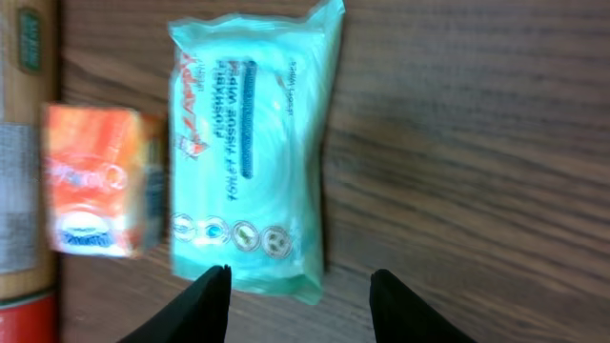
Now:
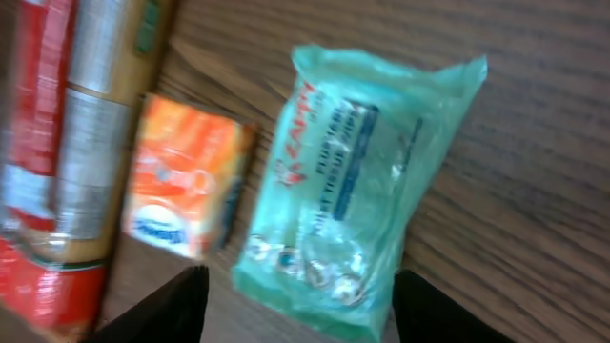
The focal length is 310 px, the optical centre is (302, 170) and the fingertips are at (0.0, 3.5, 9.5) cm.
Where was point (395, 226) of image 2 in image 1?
[296, 168]
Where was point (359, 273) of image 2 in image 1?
[280, 223]
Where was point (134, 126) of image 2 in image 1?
[38, 141]
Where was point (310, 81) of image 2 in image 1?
[189, 53]
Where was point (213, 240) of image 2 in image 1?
[143, 233]
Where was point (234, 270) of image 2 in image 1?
[172, 257]
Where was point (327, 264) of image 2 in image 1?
[251, 223]
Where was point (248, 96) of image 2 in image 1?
[151, 89]
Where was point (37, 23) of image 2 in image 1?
out of view
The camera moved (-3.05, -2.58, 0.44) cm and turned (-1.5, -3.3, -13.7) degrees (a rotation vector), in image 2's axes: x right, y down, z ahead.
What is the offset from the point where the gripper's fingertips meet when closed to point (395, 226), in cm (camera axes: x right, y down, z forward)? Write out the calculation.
Match in image 1: (296, 168)
Lens distortion: small
With the camera's turn undone = (296, 168) rotated by (1.5, 3.3, 13.7) degrees = (315, 161)
Shift in x = 315 - 395 = -80 px
Pixels from centre = 315 - 302 = 13 px
Depth = (focal length * move right - pixels from centre * move ahead) / shift = (310 * (-3.05) - 13 * 0.44) / (-80) = (-945.5 - 5.72) / (-80) = -951.22 / (-80) = 11.9 cm
Right of the camera = (x - centre x) * depth / focal length = (395 - 302) * 11.9 / 310 = 3.6 cm
Down from the camera = (y - centre y) * depth / focal length = (226 - 170) * 11.9 / 310 = 2.1 cm
Offset = (right, down, depth) - fingertips = (3.6, 2.1, 11.9) - (0.0, 3.5, 9.5) = (3.6, -1.4, 2.4) cm
Would the fingertips close on that exact spot? no
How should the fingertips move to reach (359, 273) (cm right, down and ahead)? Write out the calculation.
Match in image 1: (280, 223)
Lens distortion: small
With the camera's turn undone = (280, 223) rotated by (1.5, 3.3, 13.7) degrees = (287, 210)
Shift in x = 287 - 359 = -72 px
Pixels from centre = 287 - 302 = -15 px
Depth = (focal length * move right - pixels from centre * move ahead) / shift = (310 * (-3.05) - (-15) * 0.44) / (-72) = (-945.5 - (-6.6)) / (-72) = -938.9 / (-72) = 13.0 cm
Right of the camera = (x - centre x) * depth / focal length = (359 - 302) * 13.0 / 310 = 2.4 cm
Down from the camera = (y - centre y) * depth / focal length = (273 - 170) * 13.0 / 310 = 4.3 cm
Offset = (right, down, depth) - fingertips = (2.4, 4.3, 13.0) - (0.0, 3.5, 9.5) = (2.4, 0.8, 3.5) cm
Would the fingertips close on that exact spot? no
